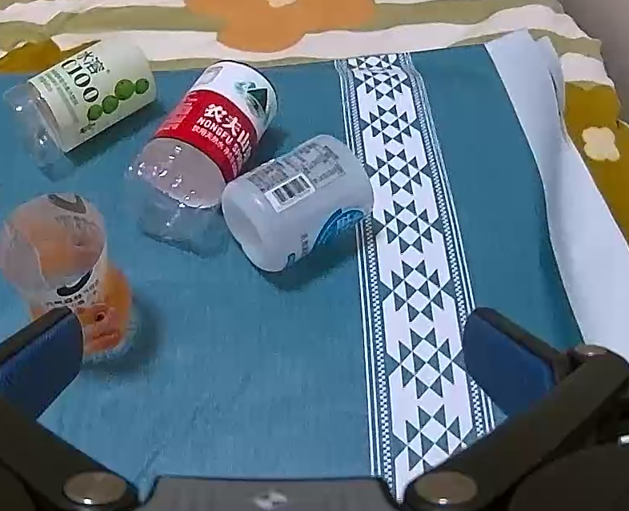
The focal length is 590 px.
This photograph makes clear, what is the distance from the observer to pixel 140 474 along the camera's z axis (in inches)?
11.40

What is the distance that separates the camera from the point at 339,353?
13.28 inches

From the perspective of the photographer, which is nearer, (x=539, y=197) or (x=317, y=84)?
(x=539, y=197)

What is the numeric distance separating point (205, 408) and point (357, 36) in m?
0.63

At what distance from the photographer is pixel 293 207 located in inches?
12.89

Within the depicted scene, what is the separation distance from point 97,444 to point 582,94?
61.4 centimetres

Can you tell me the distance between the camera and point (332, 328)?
1.134ft

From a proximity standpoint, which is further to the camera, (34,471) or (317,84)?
(317,84)

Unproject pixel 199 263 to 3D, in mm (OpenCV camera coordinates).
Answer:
(-71, 5, 369)

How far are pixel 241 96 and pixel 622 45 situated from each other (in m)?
0.84

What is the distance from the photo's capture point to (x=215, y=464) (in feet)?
0.97

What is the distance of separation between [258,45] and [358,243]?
51.1cm

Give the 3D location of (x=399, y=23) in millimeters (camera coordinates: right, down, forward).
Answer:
(128, -332, 815)

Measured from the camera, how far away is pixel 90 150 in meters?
0.42

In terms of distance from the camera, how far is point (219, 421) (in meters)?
0.31

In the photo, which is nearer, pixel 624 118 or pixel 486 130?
pixel 486 130

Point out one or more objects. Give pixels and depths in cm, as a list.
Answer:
- green-label cup (84, 102): 38.4 cm
- orange cup (68, 262): 27.3 cm
- red-label cup (204, 154): 34.8 cm
- teal cloth (228, 322): 34.6 cm
- grey-white cup (300, 202): 32.9 cm

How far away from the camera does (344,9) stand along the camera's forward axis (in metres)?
0.84
